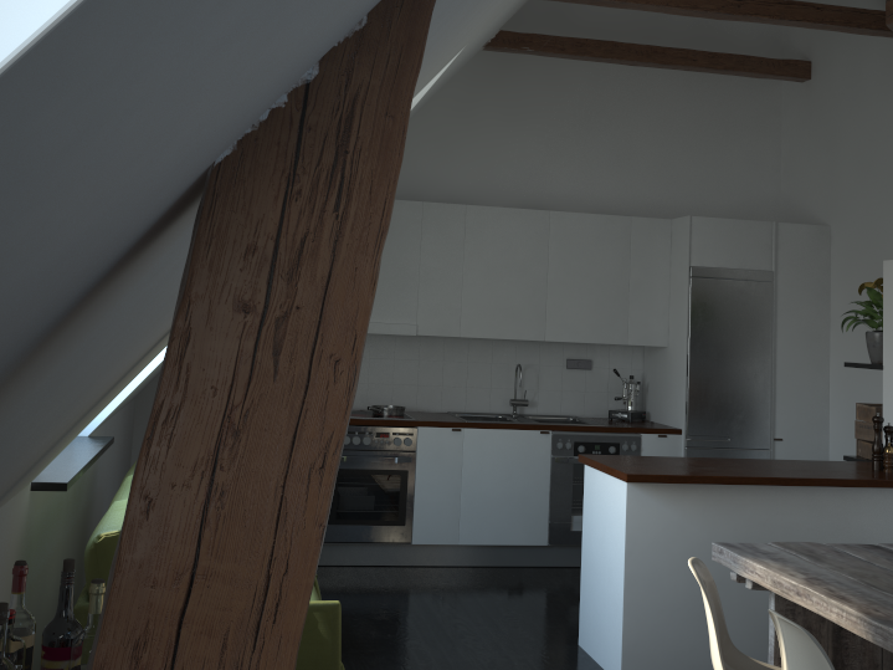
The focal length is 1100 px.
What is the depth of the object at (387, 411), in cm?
742.1
